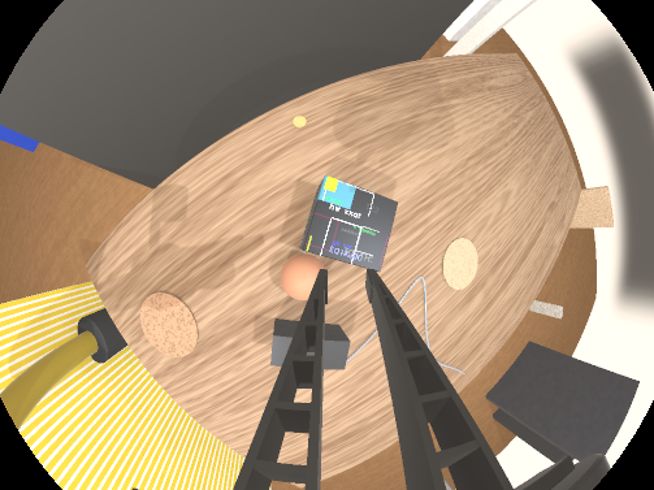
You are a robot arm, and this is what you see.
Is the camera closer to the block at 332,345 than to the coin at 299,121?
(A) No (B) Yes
B
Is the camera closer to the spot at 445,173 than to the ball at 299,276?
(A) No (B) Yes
A
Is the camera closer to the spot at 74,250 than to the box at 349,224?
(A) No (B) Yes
A
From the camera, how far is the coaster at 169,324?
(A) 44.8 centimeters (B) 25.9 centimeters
B
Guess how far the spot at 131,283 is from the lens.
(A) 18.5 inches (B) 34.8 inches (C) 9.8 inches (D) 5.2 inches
C
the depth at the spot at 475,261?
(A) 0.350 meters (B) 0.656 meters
A
